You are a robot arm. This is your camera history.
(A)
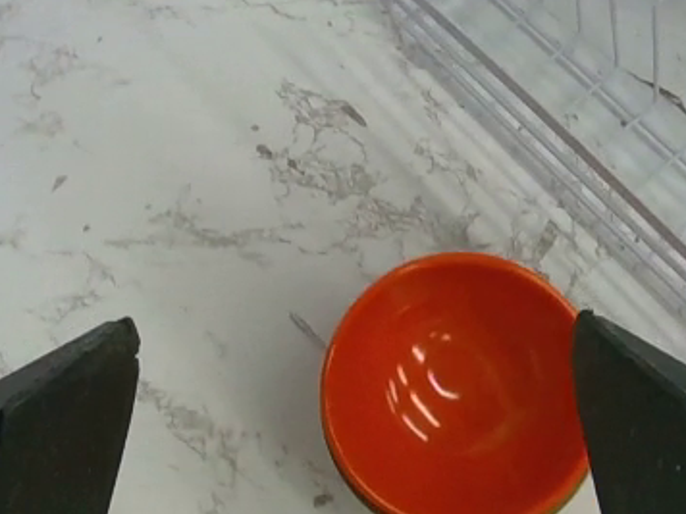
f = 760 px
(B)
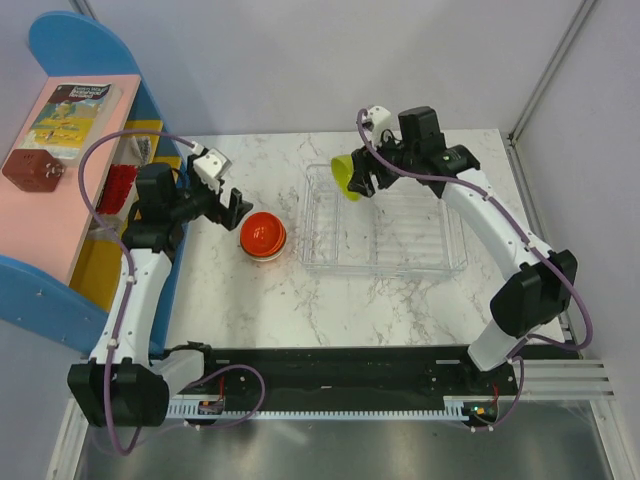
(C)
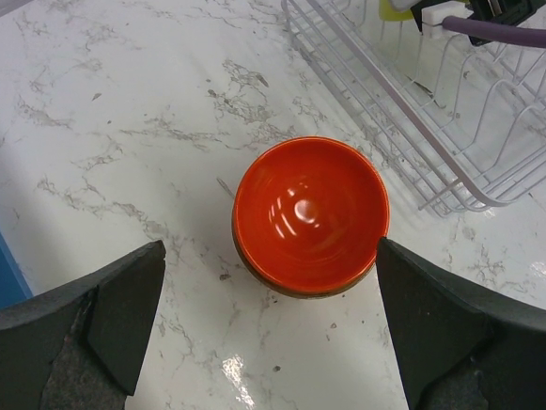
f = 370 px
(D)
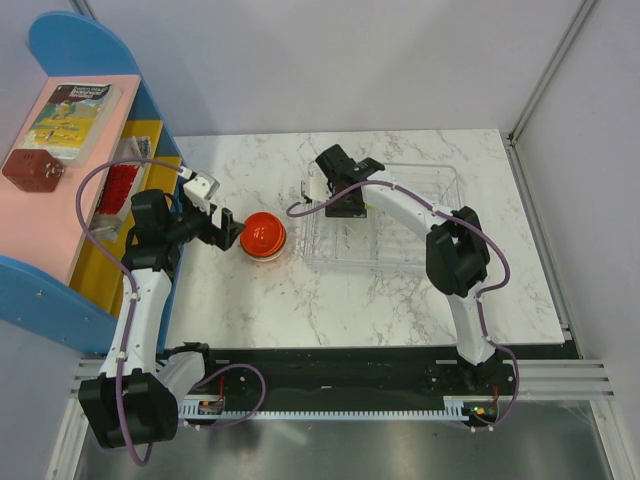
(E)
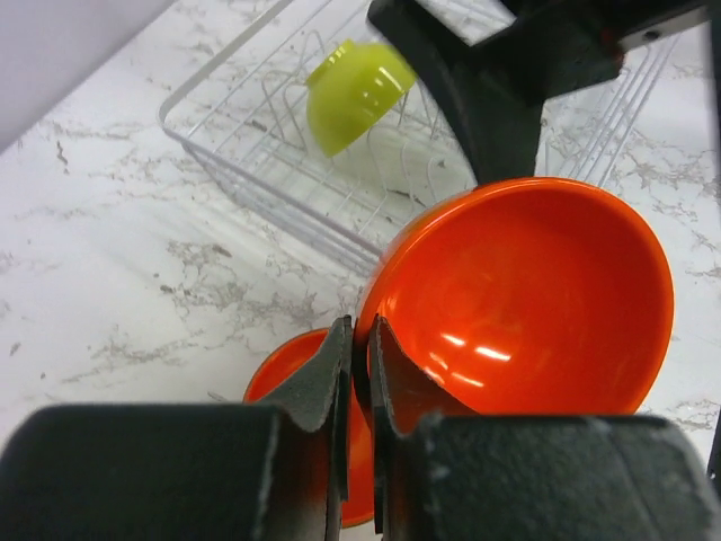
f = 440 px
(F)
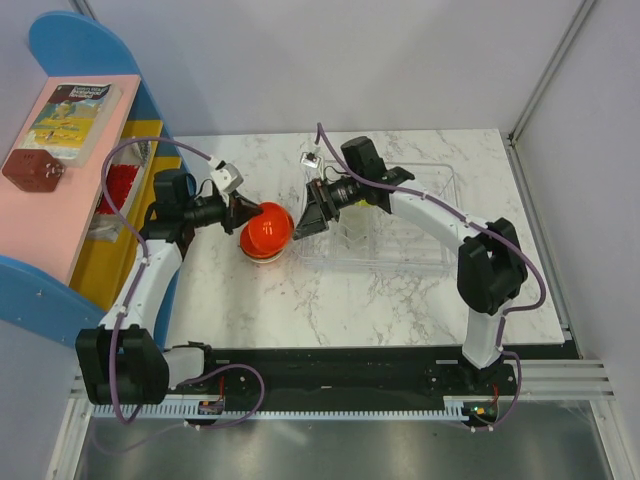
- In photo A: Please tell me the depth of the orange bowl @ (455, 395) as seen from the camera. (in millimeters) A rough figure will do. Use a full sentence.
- The photo places the orange bowl @ (455, 395) at a depth of 324 mm.
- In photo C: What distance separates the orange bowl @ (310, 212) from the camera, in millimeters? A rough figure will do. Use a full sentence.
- The orange bowl @ (310, 212) has a depth from the camera of 289 mm.
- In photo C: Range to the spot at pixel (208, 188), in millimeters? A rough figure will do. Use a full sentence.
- From where the picture was taken, the spot at pixel (208, 188) is about 376 mm away.
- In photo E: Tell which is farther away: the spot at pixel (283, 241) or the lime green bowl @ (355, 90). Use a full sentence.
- From the camera's viewpoint, the farther of the spot at pixel (283, 241) and the lime green bowl @ (355, 90) is the spot at pixel (283, 241).
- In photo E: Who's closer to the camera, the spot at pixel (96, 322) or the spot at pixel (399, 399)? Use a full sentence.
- For the spot at pixel (96, 322) versus the spot at pixel (399, 399), closer to the camera is the spot at pixel (399, 399).
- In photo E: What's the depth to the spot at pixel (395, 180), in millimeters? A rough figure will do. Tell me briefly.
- The depth of the spot at pixel (395, 180) is 439 mm.
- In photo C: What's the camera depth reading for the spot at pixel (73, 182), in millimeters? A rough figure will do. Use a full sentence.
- The spot at pixel (73, 182) is at a depth of 378 mm.
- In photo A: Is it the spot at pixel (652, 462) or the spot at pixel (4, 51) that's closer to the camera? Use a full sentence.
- Comparing the spot at pixel (652, 462) and the spot at pixel (4, 51), the smaller distance from the camera belongs to the spot at pixel (652, 462).
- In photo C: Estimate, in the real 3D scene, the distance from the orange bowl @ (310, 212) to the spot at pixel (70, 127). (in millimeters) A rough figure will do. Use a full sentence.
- The Euclidean distance from the orange bowl @ (310, 212) to the spot at pixel (70, 127) measures 288 mm.
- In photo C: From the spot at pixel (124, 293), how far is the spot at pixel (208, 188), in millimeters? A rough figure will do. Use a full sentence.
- Measured point to point, the spot at pixel (124, 293) and the spot at pixel (208, 188) are 271 mm apart.
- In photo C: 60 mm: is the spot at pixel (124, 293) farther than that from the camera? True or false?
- True
